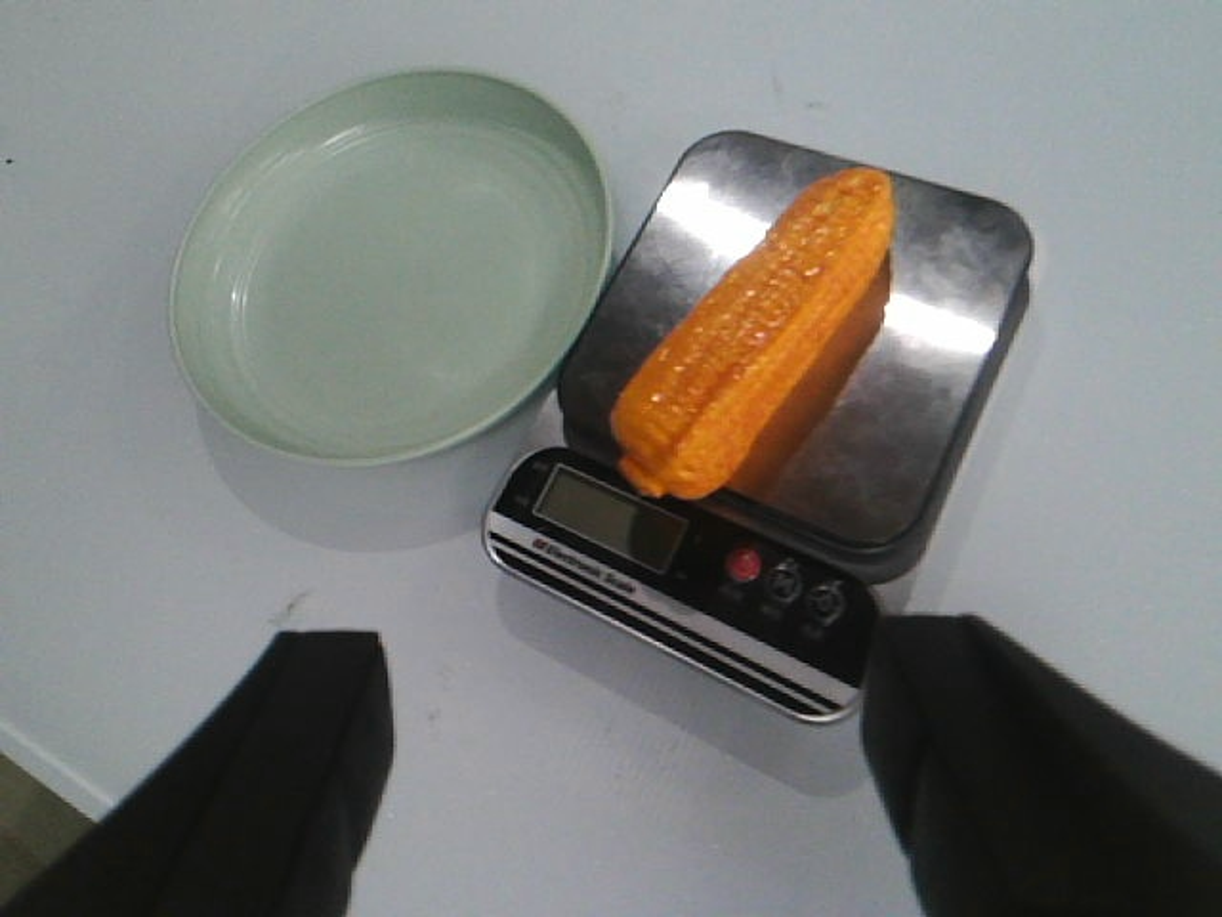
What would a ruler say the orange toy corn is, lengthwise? 13.4cm.
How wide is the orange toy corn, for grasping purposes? 4.1cm.
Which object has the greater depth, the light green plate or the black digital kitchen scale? The light green plate.
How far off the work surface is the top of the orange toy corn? 7.6cm.
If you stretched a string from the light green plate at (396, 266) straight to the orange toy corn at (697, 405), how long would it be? 19.2cm.
